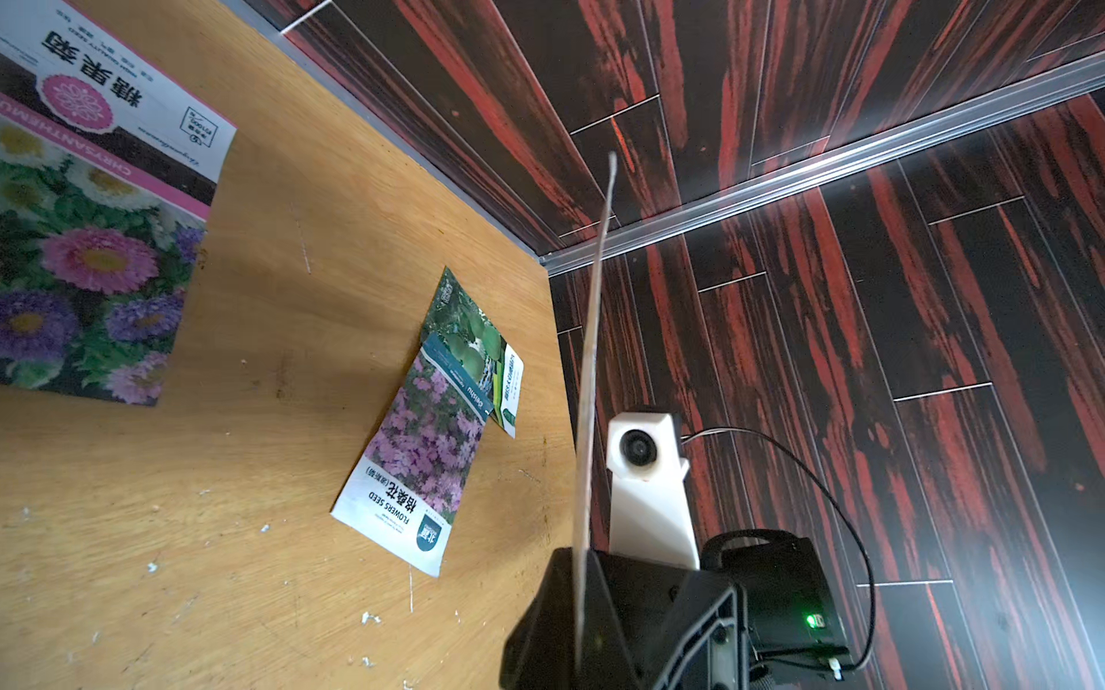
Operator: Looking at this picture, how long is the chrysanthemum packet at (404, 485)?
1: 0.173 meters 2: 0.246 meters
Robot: 1: 0.173 meters
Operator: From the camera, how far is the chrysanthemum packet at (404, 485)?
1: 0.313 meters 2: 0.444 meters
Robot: 1: 0.313 meters
